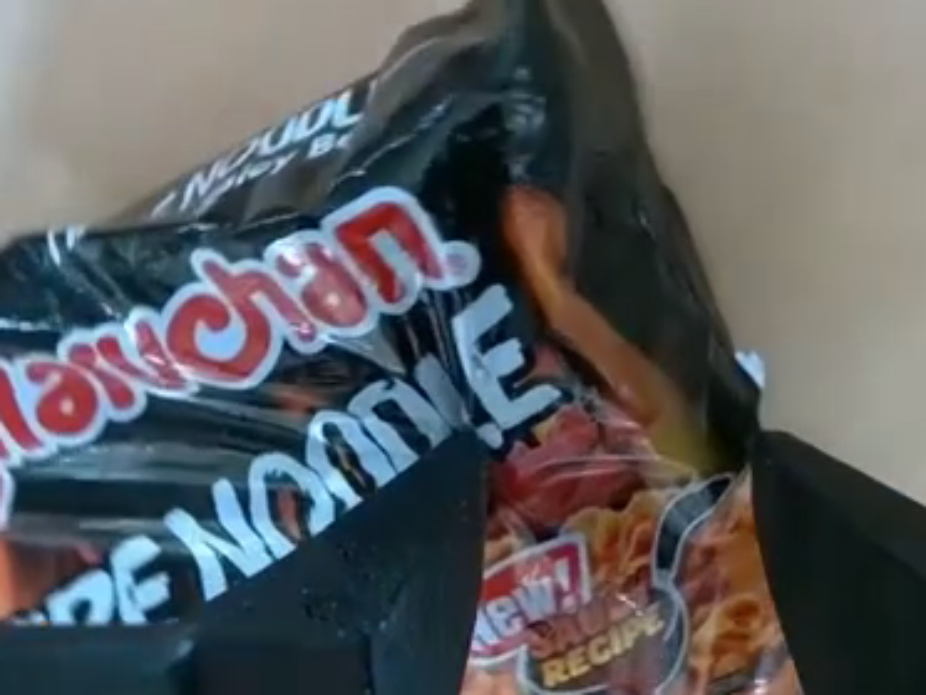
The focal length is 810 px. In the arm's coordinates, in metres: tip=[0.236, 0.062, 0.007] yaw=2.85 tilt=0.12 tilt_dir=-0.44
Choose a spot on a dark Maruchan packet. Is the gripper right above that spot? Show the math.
Dark Maruchan packet: at (261, 425)
Where the gripper would land: (617, 460)
Error right in the image ≈ -0.044 m
Error up in the image ≈ 0.009 m
Image right, in the arm's axes = (cos(yaw), sin(yaw)) = (cos(2.85), sin(2.85)) = (-0.958, 0.287)
Image up, in the arm's axes = (-sin(yaw), cos(yaw)) = (-0.287, -0.958)
Move = error right × image right + error up × image up = -0.044 × (-0.958, 0.287) + 0.009 × (-0.287, -0.958) = (0.040, -0.021) m
New position = tip + move = (0.236, 0.062) + (0.040, -0.021) = (0.276, 0.041) m
Length of the move = √(0.040² + (-0.021)²) = 0.045 m
Lined up (within 0.02 m)? 0.045 ≥ 0.02, so no
